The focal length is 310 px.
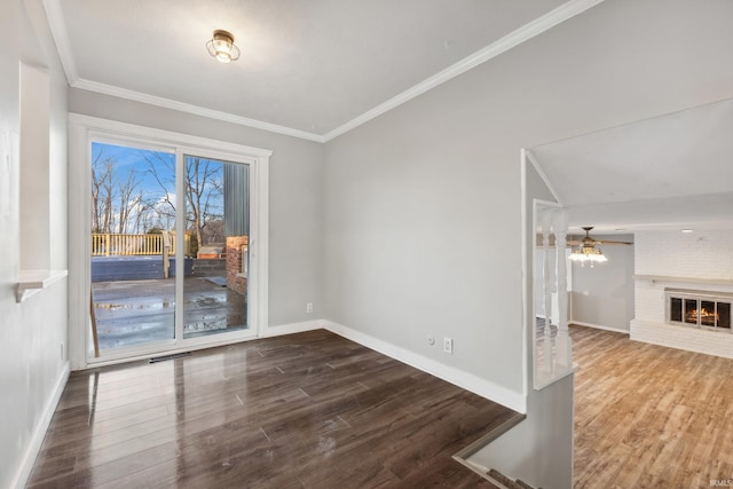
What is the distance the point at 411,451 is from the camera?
1.71 metres

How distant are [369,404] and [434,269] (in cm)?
120

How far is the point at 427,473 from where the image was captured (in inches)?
60.9

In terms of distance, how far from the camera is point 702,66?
1.42 m

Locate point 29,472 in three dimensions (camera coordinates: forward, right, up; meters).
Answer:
(1.47, -1.62, -1.09)

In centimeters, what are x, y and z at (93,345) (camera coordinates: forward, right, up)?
(288, -256, -95)

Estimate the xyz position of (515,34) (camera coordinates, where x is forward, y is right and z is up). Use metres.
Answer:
(2.06, 1.01, 1.41)

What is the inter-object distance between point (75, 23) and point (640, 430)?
6.15 m

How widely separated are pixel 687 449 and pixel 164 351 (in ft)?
17.4

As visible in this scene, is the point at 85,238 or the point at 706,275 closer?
the point at 85,238

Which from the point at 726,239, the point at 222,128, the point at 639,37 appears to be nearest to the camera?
the point at 639,37

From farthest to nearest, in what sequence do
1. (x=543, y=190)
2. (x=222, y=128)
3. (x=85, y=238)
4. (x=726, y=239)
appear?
(x=726, y=239), (x=222, y=128), (x=85, y=238), (x=543, y=190)

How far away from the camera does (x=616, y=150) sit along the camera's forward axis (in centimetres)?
181

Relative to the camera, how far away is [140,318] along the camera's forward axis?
10.5ft

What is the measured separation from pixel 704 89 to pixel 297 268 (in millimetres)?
3692

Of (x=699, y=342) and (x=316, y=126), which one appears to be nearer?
(x=316, y=126)

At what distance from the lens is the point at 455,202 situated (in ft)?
8.24

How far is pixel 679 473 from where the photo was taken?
273 cm

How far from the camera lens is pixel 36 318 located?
1732 millimetres

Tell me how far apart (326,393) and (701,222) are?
14.5 ft

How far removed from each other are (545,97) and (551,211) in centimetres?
90

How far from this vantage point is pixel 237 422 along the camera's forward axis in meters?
1.97

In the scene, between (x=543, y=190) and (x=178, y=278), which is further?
(x=178, y=278)
